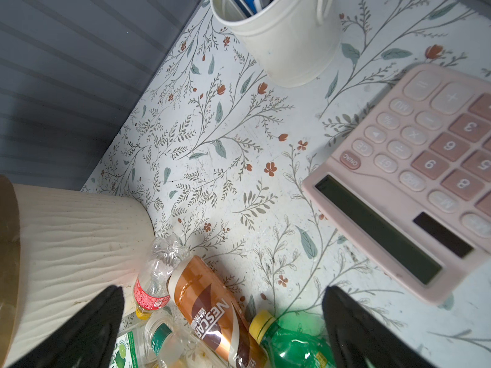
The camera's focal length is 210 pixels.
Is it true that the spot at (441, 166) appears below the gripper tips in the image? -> no
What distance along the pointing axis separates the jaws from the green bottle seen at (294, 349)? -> 4.8 cm
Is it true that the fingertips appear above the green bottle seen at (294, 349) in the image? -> yes
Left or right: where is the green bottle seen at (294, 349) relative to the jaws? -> right
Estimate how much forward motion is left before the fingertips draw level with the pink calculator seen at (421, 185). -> 7.6 cm
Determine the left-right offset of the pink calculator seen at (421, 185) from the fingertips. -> right by 15.4 cm
